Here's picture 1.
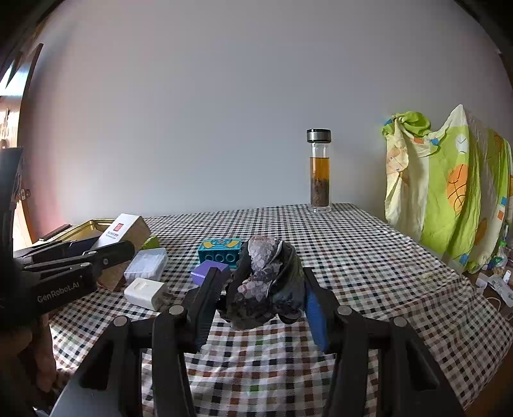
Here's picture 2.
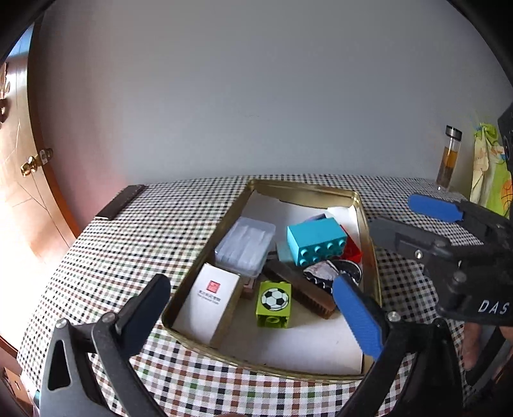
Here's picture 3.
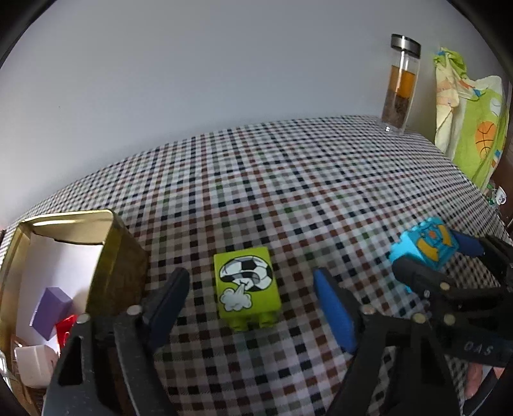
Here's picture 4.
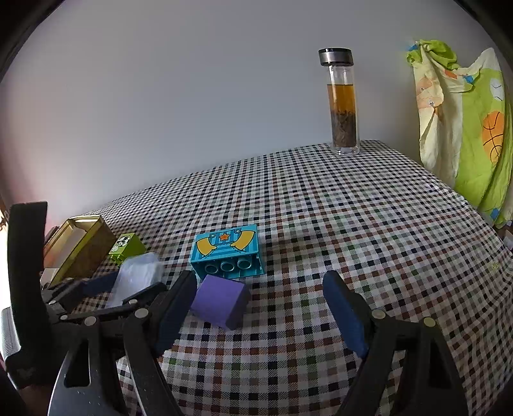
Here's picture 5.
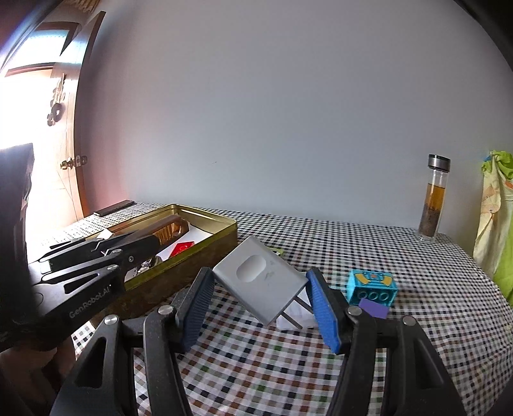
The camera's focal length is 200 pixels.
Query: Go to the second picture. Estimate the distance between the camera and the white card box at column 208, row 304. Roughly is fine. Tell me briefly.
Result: About 17 cm.
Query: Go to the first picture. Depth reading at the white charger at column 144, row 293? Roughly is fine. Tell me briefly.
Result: I'd say 19 cm.
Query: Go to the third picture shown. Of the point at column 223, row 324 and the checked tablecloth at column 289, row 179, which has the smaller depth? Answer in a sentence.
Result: The point at column 223, row 324 is closer to the camera.
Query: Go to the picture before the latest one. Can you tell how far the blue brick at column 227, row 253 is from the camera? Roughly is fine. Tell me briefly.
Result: It's about 16 cm away.
